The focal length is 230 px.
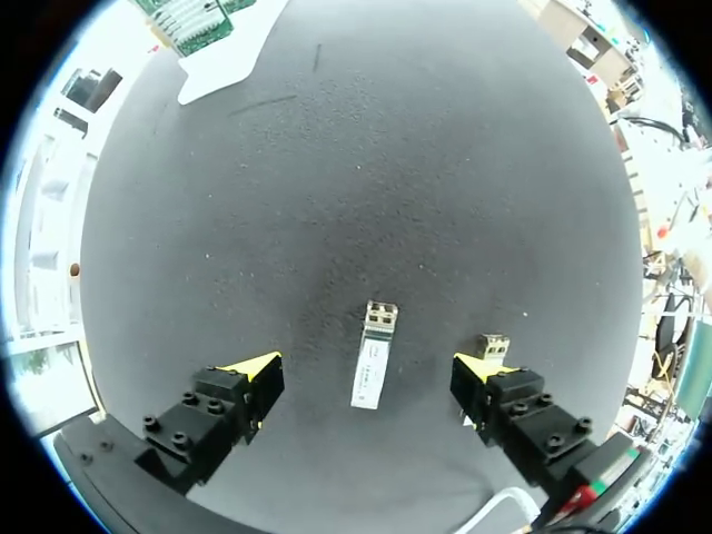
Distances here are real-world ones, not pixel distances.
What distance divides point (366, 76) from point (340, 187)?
0.300ft

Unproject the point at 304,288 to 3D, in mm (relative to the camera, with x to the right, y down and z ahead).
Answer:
(-32, 9, 118)

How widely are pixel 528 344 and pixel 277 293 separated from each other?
151 millimetres

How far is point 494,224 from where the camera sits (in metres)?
0.117

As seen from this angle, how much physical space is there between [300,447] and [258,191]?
16.0 centimetres

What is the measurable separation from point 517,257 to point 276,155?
6.08 inches

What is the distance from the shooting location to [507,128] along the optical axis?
118 millimetres

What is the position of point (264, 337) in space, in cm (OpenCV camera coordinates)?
(-5.6, 3.6, 11.7)

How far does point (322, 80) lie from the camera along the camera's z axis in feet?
0.395

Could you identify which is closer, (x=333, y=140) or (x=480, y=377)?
(x=480, y=377)

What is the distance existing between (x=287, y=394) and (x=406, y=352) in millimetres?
72

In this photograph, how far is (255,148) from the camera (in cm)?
12.0

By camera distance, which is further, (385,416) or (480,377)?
(385,416)

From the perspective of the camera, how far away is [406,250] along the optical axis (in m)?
0.117

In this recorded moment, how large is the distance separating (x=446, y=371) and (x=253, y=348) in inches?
4.29

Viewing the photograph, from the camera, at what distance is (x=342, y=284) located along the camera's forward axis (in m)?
0.117

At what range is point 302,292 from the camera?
0.118 m

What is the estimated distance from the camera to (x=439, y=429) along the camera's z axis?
11.4 cm

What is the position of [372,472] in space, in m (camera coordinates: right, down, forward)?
(0.004, 0.133, 0.113)

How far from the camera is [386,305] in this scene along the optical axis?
11.4 cm
